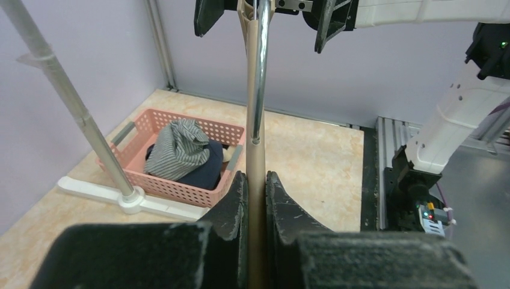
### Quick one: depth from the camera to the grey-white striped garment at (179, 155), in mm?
543

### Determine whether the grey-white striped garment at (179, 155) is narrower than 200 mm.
Yes.

